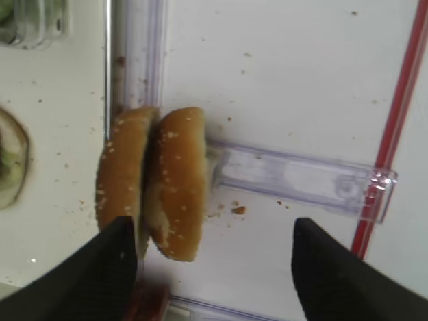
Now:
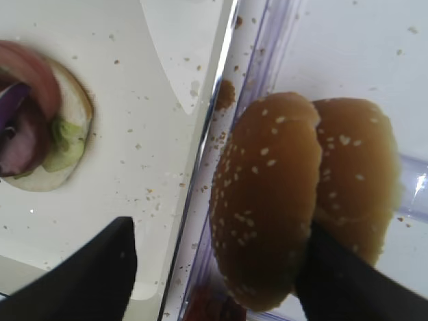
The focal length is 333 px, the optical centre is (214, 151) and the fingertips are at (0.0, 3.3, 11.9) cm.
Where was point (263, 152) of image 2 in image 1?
[108, 144]
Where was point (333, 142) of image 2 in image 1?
[165, 137]
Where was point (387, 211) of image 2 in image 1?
[199, 178]
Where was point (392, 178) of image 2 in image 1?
[198, 156]
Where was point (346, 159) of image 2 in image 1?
[170, 147]
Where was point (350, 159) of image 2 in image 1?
[172, 146]
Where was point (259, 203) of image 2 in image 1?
[107, 179]
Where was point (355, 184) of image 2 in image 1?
[176, 162]
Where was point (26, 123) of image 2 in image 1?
out of view
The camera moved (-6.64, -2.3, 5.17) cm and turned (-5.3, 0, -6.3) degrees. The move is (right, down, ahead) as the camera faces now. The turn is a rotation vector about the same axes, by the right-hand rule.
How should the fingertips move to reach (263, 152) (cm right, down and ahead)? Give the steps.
Match in image 1: (108, 144)
Lens distortion: small
With the camera's turn undone = (108, 144) rotated by (5.3, 0, 6.3) degrees = (110, 101)
Disparity in x = 110 − 263 = -153 px
Pixels from centre = 110 − 214 = -104 px
Depth = (focal length × move right − pixels from centre × move ahead) ÷ disparity = (333 × (-6.64) − (-104) × 5.17) ÷ (-153) = (-2211.12 − (-537.68)) ÷ (-153) = -1673.44 ÷ (-153) = 10.9 cm
Right of the camera = (x − centre x) × depth ÷ focal length = (263 − 214) × 10.9 ÷ 333 = 1.6 cm
Down from the camera = (y − centre y) × depth ÷ focal length = (152 − 151) × 10.9 ÷ 333 = 0.0 cm
From the fingertips = (right, down, depth) − fingertips = (1.6, 0.0, 10.9) − (0.0, 3.3, 11.9) = (1.6, -3.3, -1.0) cm
Between the fingers? no
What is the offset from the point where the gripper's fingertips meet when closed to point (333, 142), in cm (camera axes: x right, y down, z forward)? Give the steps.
Match in image 1: (165, 137)
Lens distortion: small
With the camera's turn undone = (165, 137) rotated by (5.3, 0, 6.3) degrees = (168, 101)
Disparity in x = 168 − 333 = -165 px
Pixels from centre = 168 − 214 = -46 px
Depth = (focal length × move right − pixels from centre × move ahead) ÷ disparity = (333 × (-6.64) − (-46) × 5.17) ÷ (-165) = (-2211.12 − (-237.82)) ÷ (-165) = -1973.3 ÷ (-165) = 12.0 cm
Right of the camera = (x − centre x) × depth ÷ focal length = (333 − 214) × 12.0 ÷ 333 = 4.3 cm
Down from the camera = (y − centre y) × depth ÷ focal length = (142 − 151) × 12.0 ÷ 333 = -0.3 cm
From the fingertips = (right, down, depth) − fingertips = (4.3, -0.3, 12.0) − (0.0, 3.3, 11.9) = (4.3, -3.6, 0.1) cm
Between the fingers? no
